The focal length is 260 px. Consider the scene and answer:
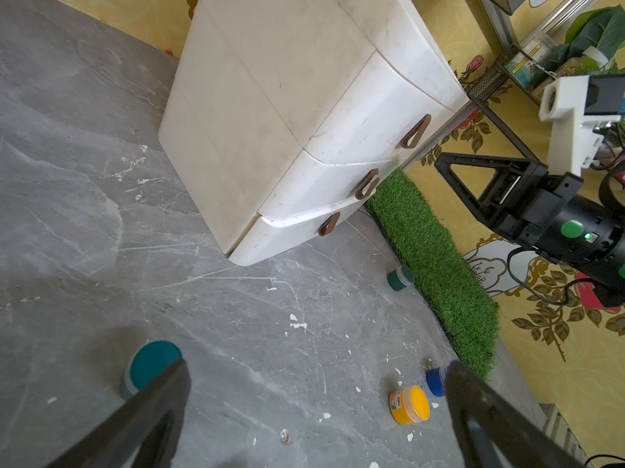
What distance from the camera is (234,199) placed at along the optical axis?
0.839 feet

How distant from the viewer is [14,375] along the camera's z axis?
0.16 m

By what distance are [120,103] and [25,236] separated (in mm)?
188

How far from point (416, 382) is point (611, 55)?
0.74m

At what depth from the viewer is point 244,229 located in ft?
0.85

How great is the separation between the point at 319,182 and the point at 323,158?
28 millimetres

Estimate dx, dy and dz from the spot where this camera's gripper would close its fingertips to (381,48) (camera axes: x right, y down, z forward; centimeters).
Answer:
(4.0, -15.0, 5.4)

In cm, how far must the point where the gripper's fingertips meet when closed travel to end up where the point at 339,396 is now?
22.3

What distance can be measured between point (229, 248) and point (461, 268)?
619 mm

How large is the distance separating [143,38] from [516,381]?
37.18 inches

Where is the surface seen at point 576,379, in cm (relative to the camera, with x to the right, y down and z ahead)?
(60.5, 31.4, 60.5)

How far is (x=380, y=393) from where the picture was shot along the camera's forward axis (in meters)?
0.32

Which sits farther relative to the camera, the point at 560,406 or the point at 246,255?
the point at 560,406

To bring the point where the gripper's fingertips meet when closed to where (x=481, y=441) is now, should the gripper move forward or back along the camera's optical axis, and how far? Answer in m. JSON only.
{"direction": "back", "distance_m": 0.018}

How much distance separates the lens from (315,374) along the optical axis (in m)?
0.28

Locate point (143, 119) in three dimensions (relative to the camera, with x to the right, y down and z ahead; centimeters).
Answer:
(-20.7, -13.1, 31.8)

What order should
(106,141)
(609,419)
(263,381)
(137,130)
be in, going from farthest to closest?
(609,419) → (137,130) → (106,141) → (263,381)

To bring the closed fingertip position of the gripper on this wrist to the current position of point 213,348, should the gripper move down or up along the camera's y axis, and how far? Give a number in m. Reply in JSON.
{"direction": "down", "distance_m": 0.047}

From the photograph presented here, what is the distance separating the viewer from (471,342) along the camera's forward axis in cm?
50.0

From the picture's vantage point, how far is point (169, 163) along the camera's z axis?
307mm

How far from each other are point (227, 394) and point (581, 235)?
353mm

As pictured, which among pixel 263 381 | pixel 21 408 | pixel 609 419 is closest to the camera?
pixel 21 408

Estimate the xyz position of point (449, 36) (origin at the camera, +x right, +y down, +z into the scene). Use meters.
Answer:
(0.327, -0.444, 0.614)

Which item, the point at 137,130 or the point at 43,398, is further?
the point at 137,130

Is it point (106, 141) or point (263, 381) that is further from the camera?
point (106, 141)

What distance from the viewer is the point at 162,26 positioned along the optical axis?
414 millimetres

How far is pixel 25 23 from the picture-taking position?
11.28 inches
